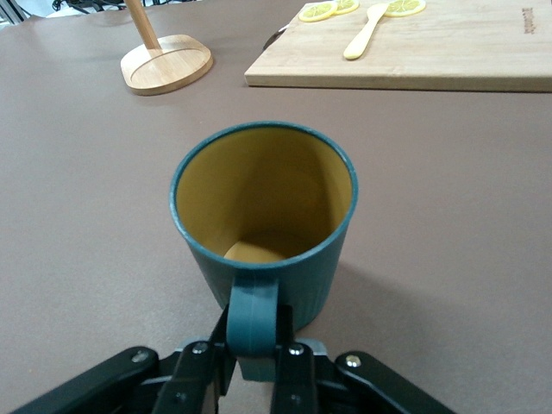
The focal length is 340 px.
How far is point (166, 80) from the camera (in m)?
0.476
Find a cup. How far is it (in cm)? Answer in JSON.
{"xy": [263, 196], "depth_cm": 21.5}
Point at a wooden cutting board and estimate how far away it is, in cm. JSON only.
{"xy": [461, 45], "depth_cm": 36.2}
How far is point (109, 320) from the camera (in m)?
0.237
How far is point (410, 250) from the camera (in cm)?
22.6
